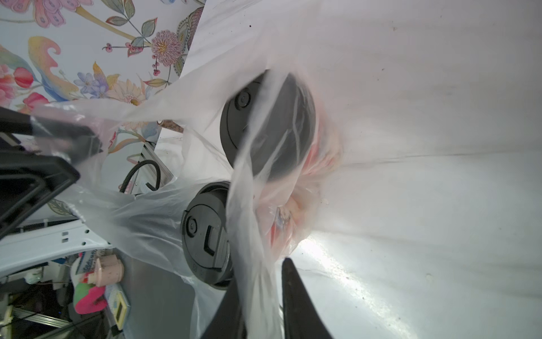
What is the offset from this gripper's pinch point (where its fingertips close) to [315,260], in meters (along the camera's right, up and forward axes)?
(0.077, -0.088, 0.192)

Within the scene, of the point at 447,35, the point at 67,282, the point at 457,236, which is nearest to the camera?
the point at 457,236

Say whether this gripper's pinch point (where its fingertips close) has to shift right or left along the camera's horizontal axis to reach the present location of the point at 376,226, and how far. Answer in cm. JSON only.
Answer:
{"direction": "right", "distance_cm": 14.6}

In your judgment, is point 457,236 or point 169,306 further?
point 169,306

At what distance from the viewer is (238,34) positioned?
43.0 centimetres

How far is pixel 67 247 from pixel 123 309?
408mm

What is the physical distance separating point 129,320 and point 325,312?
2.084ft

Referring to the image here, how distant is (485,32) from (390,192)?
0.628 ft

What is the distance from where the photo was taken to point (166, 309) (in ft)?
1.580

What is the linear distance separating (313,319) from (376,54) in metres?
0.316

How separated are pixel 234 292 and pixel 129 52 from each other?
0.647 m

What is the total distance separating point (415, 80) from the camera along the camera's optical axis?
240 millimetres

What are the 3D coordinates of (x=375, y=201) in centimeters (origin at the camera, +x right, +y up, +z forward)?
(14.8, -4.8, 25.1)

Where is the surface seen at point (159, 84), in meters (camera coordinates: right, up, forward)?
(-0.329, 0.229, 0.595)

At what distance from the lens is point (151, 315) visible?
517 mm

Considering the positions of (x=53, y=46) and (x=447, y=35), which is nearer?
(x=447, y=35)

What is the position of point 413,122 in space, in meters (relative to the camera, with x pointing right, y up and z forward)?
(0.187, 0.046, 0.237)

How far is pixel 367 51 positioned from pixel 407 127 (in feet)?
0.388

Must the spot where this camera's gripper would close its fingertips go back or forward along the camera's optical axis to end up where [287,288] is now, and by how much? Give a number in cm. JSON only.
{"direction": "back", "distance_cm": 2.0}

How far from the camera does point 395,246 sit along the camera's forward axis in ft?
0.773

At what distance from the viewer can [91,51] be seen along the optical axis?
45.7 cm

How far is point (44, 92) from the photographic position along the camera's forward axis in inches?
17.07

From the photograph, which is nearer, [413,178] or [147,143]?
[413,178]

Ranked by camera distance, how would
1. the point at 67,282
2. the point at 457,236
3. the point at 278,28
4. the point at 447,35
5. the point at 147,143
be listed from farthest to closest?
the point at 67,282 → the point at 147,143 → the point at 278,28 → the point at 447,35 → the point at 457,236

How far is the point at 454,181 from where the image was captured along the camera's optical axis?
8.33 inches

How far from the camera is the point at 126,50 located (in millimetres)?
503

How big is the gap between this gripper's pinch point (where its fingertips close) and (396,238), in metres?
0.219
